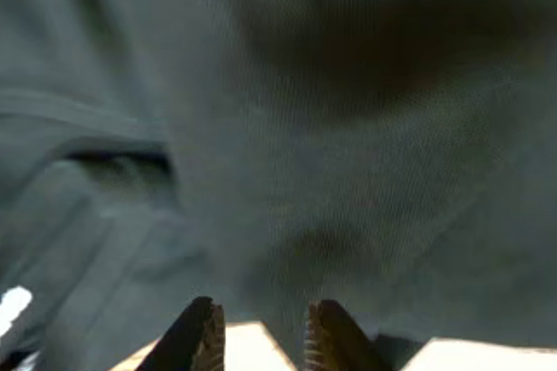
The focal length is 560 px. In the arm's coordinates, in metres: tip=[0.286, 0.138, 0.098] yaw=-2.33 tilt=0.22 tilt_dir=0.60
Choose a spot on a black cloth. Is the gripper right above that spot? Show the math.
Black cloth: pixel (238, 63)
Where the gripper would land: (318, 151)
Error right in the picture ≈ -0.024 m
Error up in the picture ≈ 0.024 m
Picture right, in the arm's axes = (cos(yaw), sin(yaw)) = (cos(-2.33), sin(-2.33)) = (-0.688, -0.725)
Picture up, in the arm's axes = (-sin(yaw), cos(yaw)) = (0.725, -0.688)
Move = error right × picture right + error up × picture up = -0.024 × (-0.688, -0.725) + 0.024 × (0.725, -0.688) = (0.034, 0.001) m
Target = tip + move = (0.286, 0.138) + (0.034, 0.001) = (0.320, 0.139) m
Distance to move = √(0.034² + 0.001²) = 0.034 m
Lined up (within 0.02 m)? 0.034 ≥ 0.02, so no
